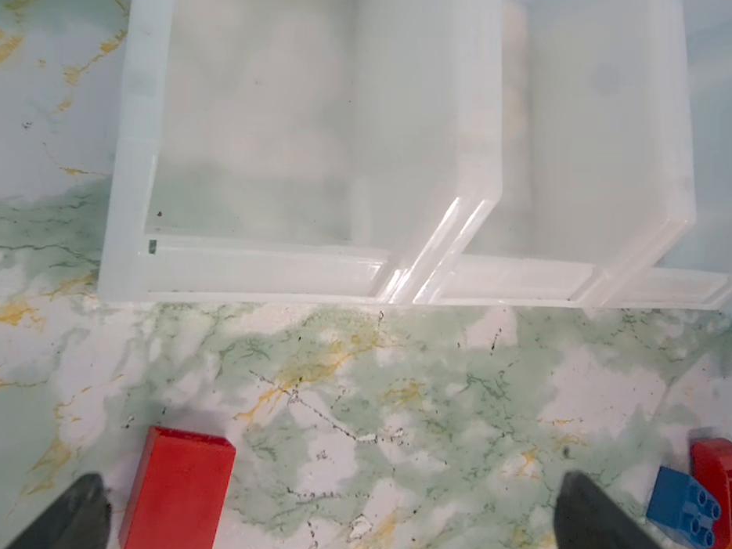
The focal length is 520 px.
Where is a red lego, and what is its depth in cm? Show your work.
Location: (168, 530)
Edges: (131, 492), (220, 515)
Apparent size = sqrt((220 - 131)**2 + (515 - 492)**2) = 92 px
Real size ~ 3.4 cm
Depth = focal length * real size / apparent size = 520 * 3.4 / 92 = 19.2 cm
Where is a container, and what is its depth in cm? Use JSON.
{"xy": [309, 151], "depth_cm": 24.5}
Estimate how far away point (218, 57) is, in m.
0.23
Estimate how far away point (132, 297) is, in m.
0.18
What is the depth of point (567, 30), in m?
0.30
